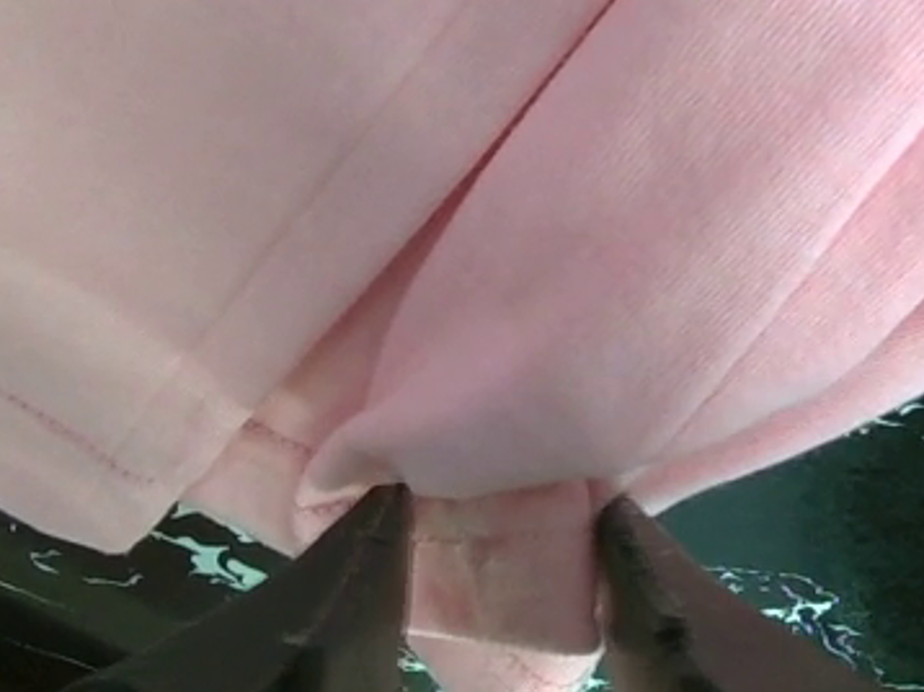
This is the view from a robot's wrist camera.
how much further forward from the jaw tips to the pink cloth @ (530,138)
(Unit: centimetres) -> 1.7cm.
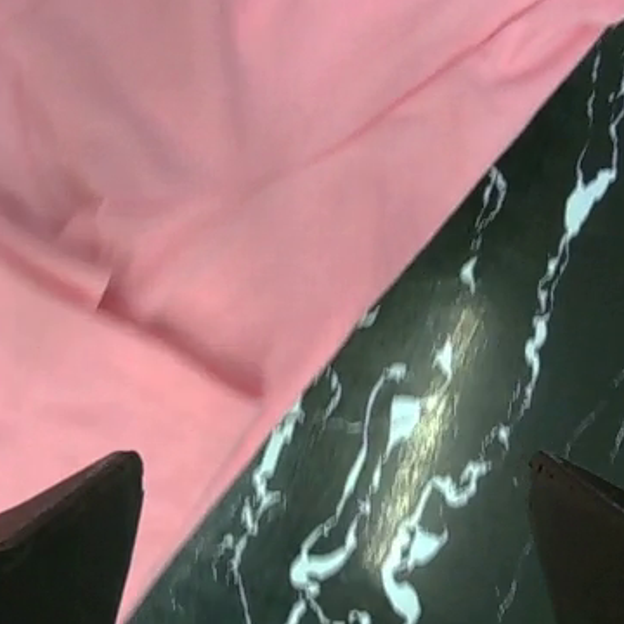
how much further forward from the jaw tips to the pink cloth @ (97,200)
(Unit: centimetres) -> 9.4cm.
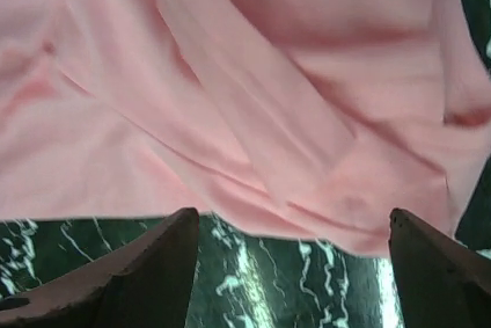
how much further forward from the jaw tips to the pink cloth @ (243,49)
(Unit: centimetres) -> 7.9cm.
